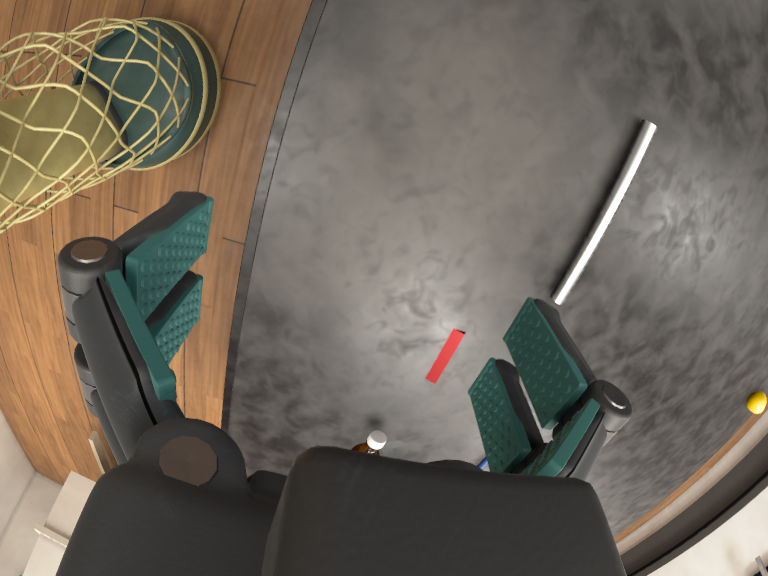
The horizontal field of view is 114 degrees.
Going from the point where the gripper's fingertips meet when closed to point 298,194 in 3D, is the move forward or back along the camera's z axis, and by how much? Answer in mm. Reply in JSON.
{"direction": "forward", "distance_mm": 248}

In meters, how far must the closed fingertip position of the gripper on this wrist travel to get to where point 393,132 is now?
0.269

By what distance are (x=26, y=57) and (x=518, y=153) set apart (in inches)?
81.55

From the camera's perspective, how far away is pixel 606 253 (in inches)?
16.58

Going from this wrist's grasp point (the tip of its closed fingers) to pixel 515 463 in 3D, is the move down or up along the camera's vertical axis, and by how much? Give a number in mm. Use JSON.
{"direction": "down", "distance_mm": 50}

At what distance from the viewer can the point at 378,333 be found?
1.558 feet

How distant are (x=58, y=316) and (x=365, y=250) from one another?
2284mm

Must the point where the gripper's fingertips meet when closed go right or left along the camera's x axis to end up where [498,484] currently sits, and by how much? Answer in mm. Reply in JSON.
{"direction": "right", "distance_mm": 19}

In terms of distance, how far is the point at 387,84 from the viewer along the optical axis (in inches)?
12.94

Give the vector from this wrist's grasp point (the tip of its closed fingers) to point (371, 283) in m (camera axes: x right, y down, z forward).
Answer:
(-0.005, -0.012, 0.303)

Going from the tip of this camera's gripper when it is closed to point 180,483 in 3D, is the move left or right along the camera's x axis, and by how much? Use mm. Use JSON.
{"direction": "left", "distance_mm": 16}

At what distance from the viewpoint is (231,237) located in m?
1.495

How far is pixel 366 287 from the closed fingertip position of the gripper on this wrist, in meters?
0.306

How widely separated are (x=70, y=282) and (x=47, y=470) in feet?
16.173

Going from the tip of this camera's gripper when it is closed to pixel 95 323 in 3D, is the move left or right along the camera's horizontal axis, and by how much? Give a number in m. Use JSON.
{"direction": "left", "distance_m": 0.046}

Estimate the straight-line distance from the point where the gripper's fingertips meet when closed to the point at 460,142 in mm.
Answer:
282

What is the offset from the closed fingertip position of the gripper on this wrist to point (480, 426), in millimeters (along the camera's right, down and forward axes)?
(46, 46, 3)

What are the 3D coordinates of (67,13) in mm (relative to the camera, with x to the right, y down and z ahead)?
(-1320, -1145, 927)

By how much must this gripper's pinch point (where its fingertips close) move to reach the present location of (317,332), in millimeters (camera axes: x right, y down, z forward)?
(-73, 48, 338)

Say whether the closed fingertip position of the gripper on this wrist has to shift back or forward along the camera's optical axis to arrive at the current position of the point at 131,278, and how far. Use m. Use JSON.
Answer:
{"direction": "back", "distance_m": 0.060}
